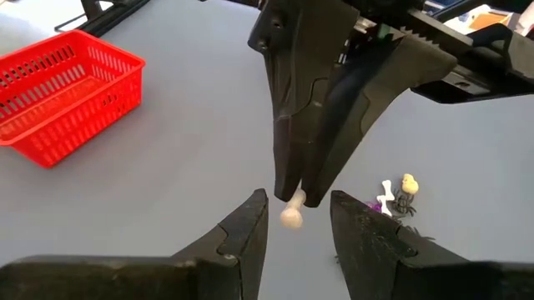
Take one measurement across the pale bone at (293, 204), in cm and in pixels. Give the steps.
Actual span ≈ 1.6 cm
Edges: (290, 228), (295, 191)
Span in pixels = √((295 − 290)² + (228 − 191)²) = 37 px
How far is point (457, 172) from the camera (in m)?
0.33
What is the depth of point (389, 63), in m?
0.10
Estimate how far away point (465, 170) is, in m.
0.34
